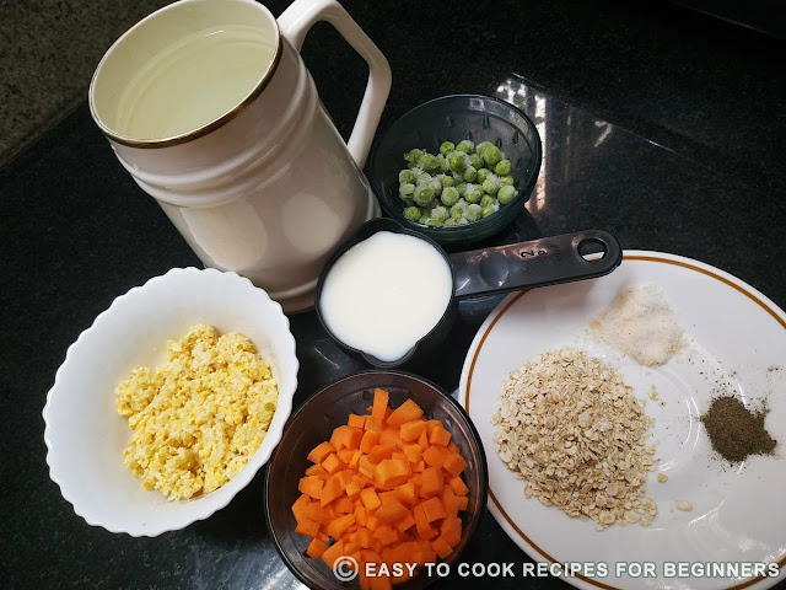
Query: In this picture, how far from the camera is the black plastic bowl seen at (x=456, y=129) (cm)? Answer in a sentence.
Result: The distance between the lens and the black plastic bowl seen at (x=456, y=129) is 50.0 centimetres.
Query: The frozen green peas seen at (x=456, y=183) is how far from the black measuring cup seen at (x=486, y=273) (cm)? Answer in a sentence.
Result: In the real scene, the black measuring cup seen at (x=486, y=273) and the frozen green peas seen at (x=456, y=183) are separated by 7.2 centimetres, point to point.
Query: Give an estimate of the distance between the black plastic bowl seen at (x=456, y=129) and the ground black pepper seen at (x=737, y=429). Report lengths in cm. Answer in a sentence.
Result: A straight line from the black plastic bowl seen at (x=456, y=129) to the ground black pepper seen at (x=737, y=429) would be 21.8 centimetres long.
